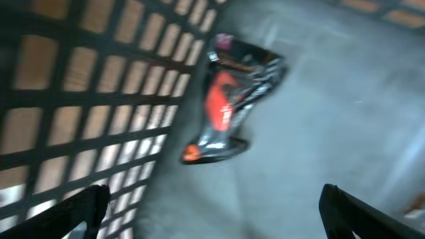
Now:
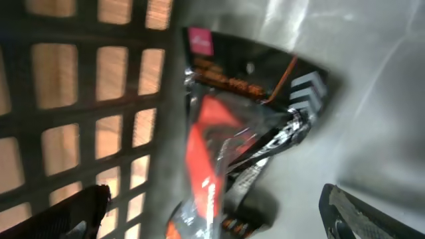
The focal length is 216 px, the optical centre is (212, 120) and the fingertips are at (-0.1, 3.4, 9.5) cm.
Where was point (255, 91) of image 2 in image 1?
[248, 69]
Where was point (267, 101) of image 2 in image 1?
[255, 75]
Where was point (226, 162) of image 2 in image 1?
[235, 101]
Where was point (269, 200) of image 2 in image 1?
[249, 132]
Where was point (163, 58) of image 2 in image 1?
[202, 48]
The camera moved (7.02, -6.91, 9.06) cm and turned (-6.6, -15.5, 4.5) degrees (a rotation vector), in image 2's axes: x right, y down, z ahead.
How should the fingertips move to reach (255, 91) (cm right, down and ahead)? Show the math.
Match in image 1: (248, 69)
Lens distortion: small
With the camera's turn undone = (248, 69) rotated by (6.6, 15.5, -4.5) degrees = (309, 30)
Parallax in y = 30 − 91 = -61 px
Pixels from centre = 30 − 120 = -90 px
Depth = (focal length × move down − pixels from centre × move ahead) / parallax = (216 × (-6.91) − (-90) × 9.06) / (-61) = (-1492.56 − (-815.4)) / (-61) = -677.16 / (-61) = 11.1 cm
Right of the camera = (x − centre x) × depth / focal length = (255 − 212) × 11.1 / 216 = 2.2 cm
Down from the camera = (y − centre y) × depth / focal length = (91 − 120) × 11.1 / 216 = -1.5 cm
Offset = (right, down, depth) − fingertips = (2.2, -1.5, 11.1) − (-0.1, 3.4, 9.5) = (2.3, -4.9, 1.6) cm
Between the fingers? no
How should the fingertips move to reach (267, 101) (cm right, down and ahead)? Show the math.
Match in image 1: (255, 75)
Lens distortion: small
With the camera's turn undone = (255, 75) rotated by (6.6, 15.5, -4.5) degrees = (318, 36)
Parallax in y = 36 − 101 = -65 px
Pixels from centre = 36 − 120 = -84 px
Depth = (focal length × move down − pixels from centre × move ahead) / parallax = (216 × (-6.91) − (-84) × 9.06) / (-65) = (-1492.56 − (-761.04)) / (-65) = -731.52 / (-65) = 11.3 cm
Right of the camera = (x − centre x) × depth / focal length = (267 − 212) × 11.3 / 216 = 2.9 cm
Down from the camera = (y − centre y) × depth / focal length = (101 − 120) × 11.3 / 216 = -1.0 cm
Offset = (right, down, depth) − fingertips = (2.9, -1.0, 11.3) − (-0.1, 3.4, 9.5) = (3.0, -4.4, 1.8) cm
Between the fingers? no
